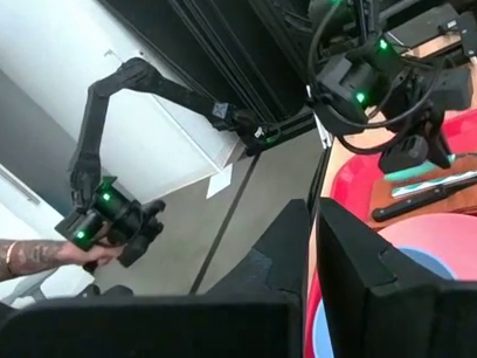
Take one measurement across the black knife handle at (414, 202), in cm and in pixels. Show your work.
Actual size: about 10.3 cm
Endpoints: (372, 217), (446, 191)
Size in the image = sqrt((446 - 372)^2 + (217 - 191)^2) = 78 px
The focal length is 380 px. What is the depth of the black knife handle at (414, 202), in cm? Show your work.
Distance = focal length * actual size / size in the image = 380 * 10.3 / 78 = 50.2 cm
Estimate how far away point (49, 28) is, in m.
2.913
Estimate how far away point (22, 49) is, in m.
3.043
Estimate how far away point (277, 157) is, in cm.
290.9
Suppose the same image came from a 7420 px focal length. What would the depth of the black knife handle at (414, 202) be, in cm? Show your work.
Distance = focal length * actual size / size in the image = 7420 * 10.3 / 78 = 979.8 cm
